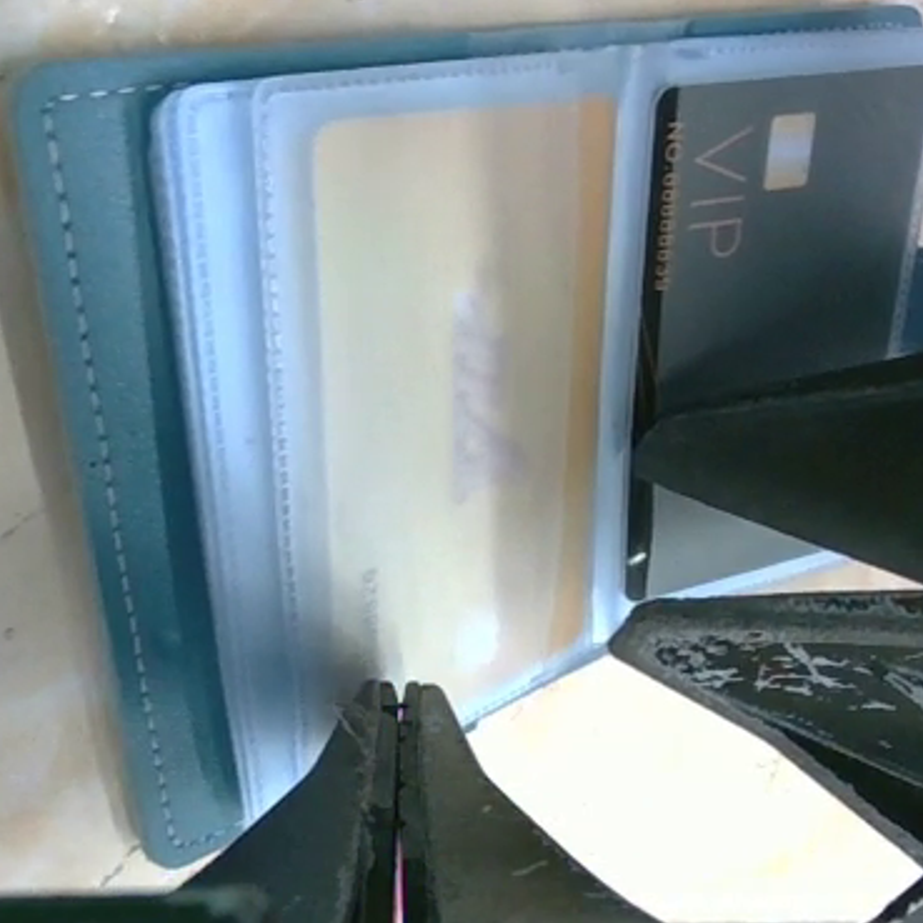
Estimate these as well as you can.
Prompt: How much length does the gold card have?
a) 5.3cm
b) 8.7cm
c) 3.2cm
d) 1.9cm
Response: b

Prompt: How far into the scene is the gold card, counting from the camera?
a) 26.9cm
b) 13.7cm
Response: b

